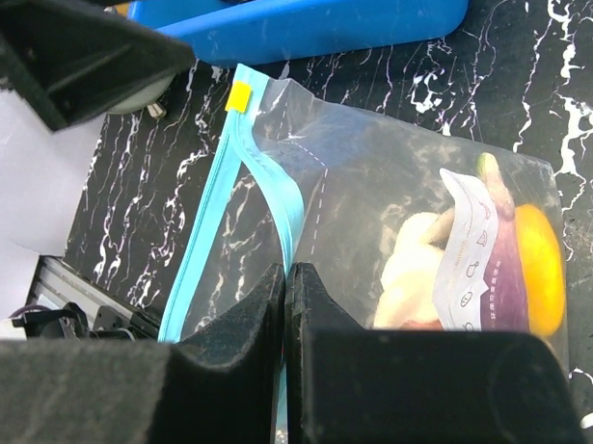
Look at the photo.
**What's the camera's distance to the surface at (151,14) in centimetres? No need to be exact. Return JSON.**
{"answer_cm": 50}

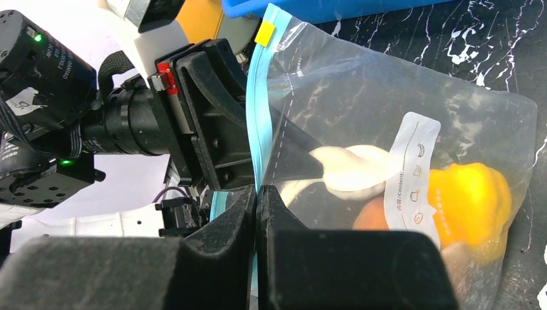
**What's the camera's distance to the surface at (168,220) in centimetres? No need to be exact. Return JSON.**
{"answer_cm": 47}

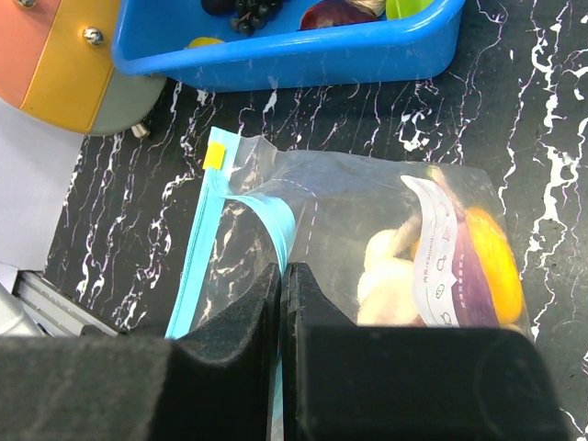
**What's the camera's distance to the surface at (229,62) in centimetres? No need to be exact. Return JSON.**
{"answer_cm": 41}

